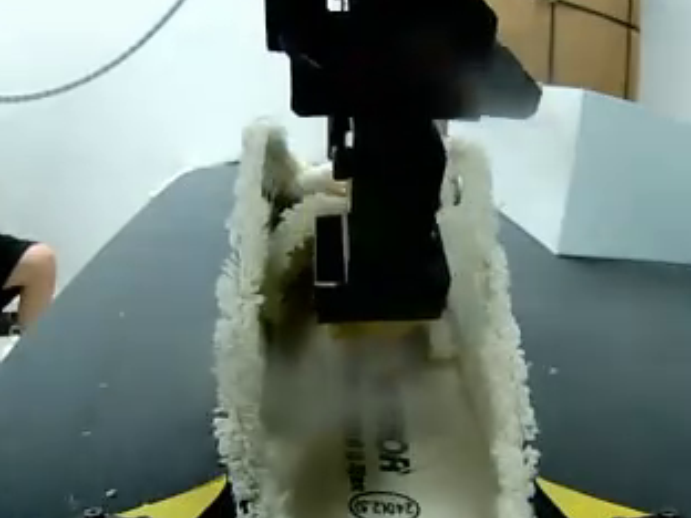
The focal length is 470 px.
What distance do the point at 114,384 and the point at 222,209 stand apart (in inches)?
11.60

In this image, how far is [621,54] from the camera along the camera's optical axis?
1.36 metres

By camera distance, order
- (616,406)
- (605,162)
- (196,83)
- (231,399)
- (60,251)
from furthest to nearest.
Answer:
(60,251), (196,83), (605,162), (616,406), (231,399)

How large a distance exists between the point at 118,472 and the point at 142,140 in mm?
1546

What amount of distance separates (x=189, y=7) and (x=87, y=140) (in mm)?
567

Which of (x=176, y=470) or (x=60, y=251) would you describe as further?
(x=60, y=251)

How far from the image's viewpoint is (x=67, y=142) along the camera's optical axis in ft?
4.68

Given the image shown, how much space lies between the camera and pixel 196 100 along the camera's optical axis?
1.44 metres

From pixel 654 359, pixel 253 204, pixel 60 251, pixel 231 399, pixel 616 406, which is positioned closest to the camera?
pixel 231 399

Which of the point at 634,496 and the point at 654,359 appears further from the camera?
the point at 654,359

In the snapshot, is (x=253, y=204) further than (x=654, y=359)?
No

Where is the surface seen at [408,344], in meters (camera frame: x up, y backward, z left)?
(-0.027, -0.148, -0.020)

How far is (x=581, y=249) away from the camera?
36.5 cm

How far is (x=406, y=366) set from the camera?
144mm

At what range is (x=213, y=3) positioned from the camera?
1.34 meters

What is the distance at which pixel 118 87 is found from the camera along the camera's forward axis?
1.39 m

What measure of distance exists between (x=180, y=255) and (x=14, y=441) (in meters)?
0.20

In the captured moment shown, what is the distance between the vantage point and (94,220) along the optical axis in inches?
60.40

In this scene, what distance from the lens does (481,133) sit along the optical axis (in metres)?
0.55

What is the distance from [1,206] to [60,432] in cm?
181.6

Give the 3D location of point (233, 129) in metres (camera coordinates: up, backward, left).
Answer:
(0.436, -1.488, 0.373)

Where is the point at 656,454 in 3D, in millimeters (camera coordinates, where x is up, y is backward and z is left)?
(-75, -144, -124)

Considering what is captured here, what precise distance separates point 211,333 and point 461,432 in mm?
148
